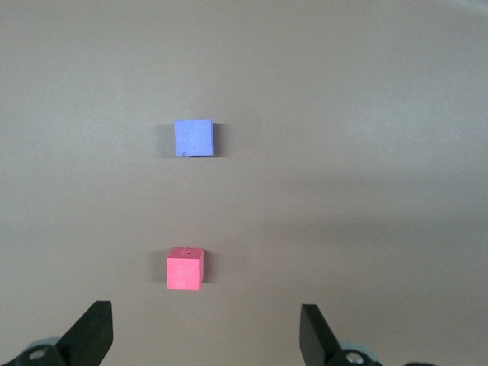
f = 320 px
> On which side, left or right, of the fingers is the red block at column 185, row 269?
left
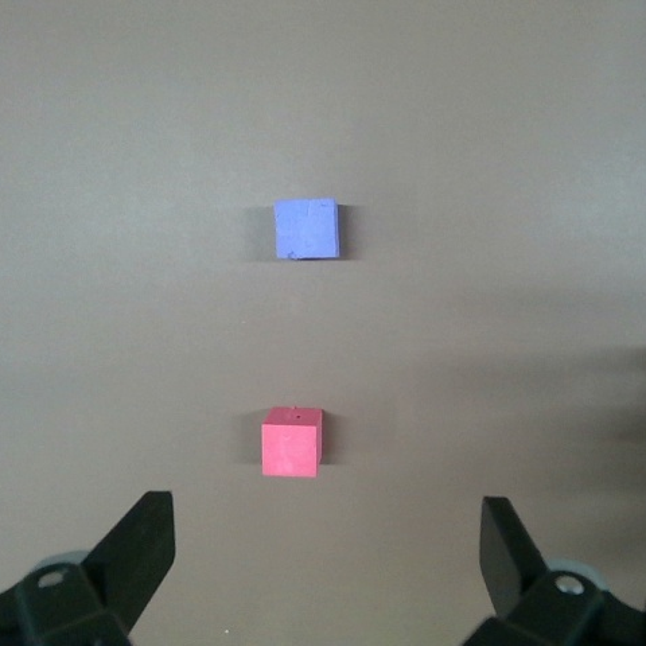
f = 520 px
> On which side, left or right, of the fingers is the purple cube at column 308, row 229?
left
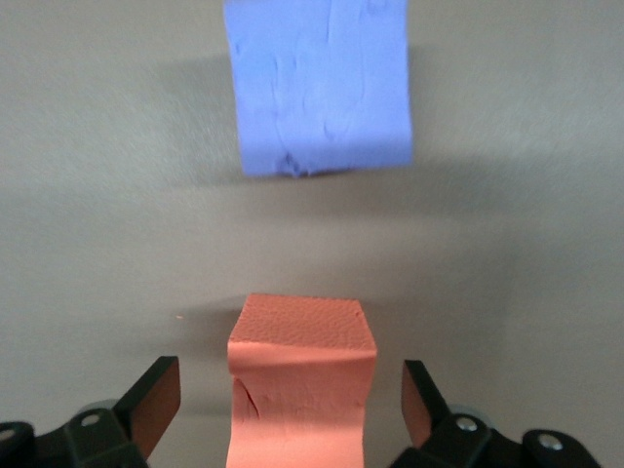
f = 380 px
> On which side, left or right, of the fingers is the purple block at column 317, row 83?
right
